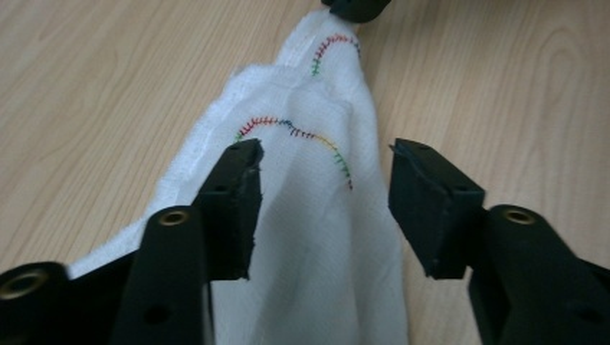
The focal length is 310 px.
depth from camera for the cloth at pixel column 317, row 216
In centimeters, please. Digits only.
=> 9.3
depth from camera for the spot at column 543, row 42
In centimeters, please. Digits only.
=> 15.4
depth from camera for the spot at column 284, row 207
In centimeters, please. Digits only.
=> 9.5
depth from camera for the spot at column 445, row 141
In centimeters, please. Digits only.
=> 14.3
